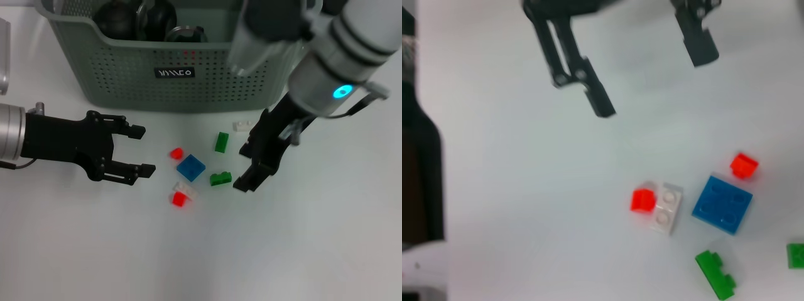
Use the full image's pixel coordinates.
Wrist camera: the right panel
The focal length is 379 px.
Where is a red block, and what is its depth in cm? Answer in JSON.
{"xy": [642, 201], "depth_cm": 27.7}
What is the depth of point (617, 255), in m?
0.28
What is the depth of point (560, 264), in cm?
28.3
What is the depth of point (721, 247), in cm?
26.7
